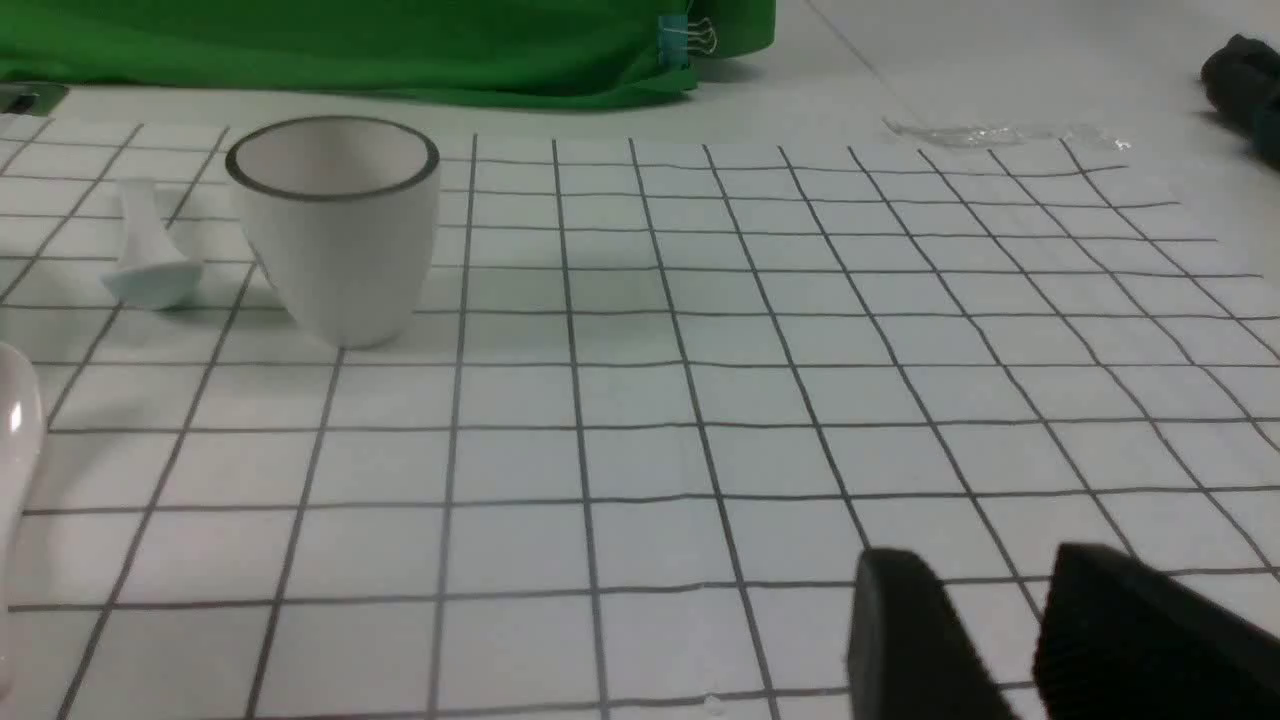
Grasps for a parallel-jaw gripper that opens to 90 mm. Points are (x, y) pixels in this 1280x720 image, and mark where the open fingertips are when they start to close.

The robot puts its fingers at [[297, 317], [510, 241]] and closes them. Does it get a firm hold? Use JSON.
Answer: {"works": false, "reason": "slips"}

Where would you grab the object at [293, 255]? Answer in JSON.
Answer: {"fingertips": [[221, 234], [460, 214]]}

